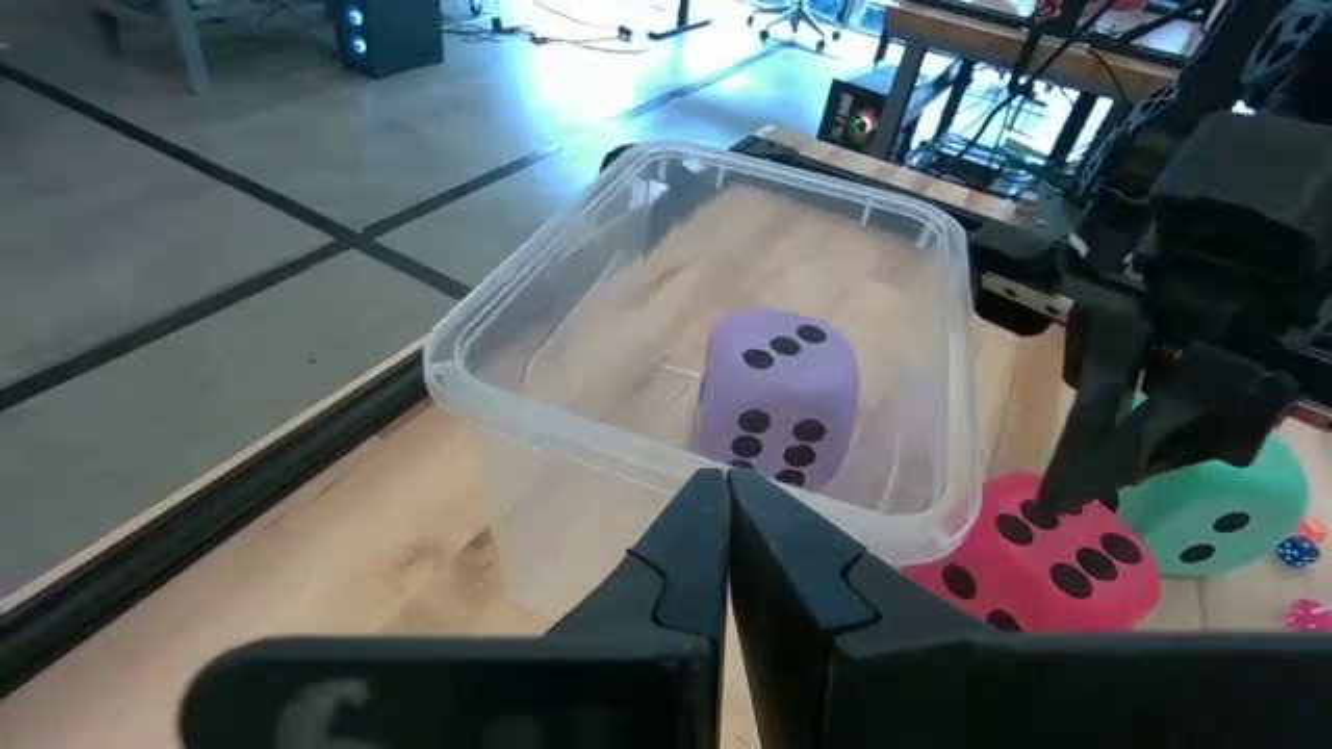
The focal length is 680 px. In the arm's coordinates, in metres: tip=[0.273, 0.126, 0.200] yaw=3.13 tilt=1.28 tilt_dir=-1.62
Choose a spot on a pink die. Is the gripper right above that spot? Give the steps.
Pink die: at (1047, 573)
Where the gripper would land: below the image
Offset right in the image ≈ 0.164 m
Offset up in the image ≈ 0.098 m
Image right, in the arm's axes = (cos(yaw), sin(yaw)) = (cos(3.13), sin(3.13)) = (-1.000, 0.012)
Image up, in the arm's axes = (-sin(yaw), cos(yaw)) = (-0.012, -1.000)
Move = offset right × image right + offset up × image up = 0.164 × (-1.000, 0.012) + 0.098 × (-0.012, -1.000) = (-0.165, -0.096) m
Goal = tip + move = (0.273, 0.126) + (-0.165, -0.096) = (0.108, 0.030) m
Distance to move = √((-0.165)² + (-0.096)²) = 0.191 m
Lined up (within 0.02 m)? 0.191 ≥ 0.02, so no
